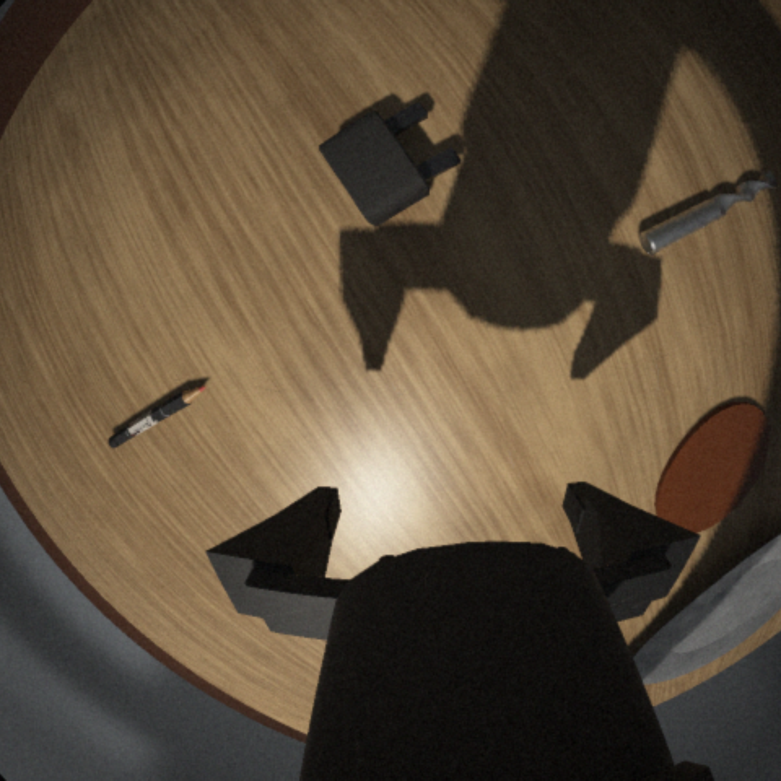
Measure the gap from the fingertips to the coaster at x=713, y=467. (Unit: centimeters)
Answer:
about 16.3cm
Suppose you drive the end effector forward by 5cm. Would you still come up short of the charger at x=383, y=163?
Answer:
nope
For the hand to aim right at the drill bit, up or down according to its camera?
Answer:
up
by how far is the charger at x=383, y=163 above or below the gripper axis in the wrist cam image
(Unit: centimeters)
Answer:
up by 11.1cm
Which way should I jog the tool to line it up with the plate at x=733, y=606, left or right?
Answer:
right
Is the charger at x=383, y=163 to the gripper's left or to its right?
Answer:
left
